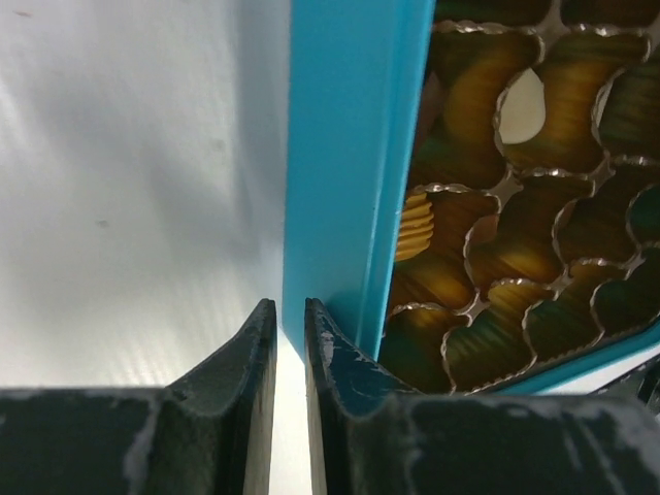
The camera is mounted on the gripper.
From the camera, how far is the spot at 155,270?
14.7 cm
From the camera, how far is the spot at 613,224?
20.5 cm
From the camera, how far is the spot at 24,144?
11.2 cm
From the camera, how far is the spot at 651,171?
19.5 cm
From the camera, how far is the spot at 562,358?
20.6 cm
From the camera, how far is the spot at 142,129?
12.4 cm
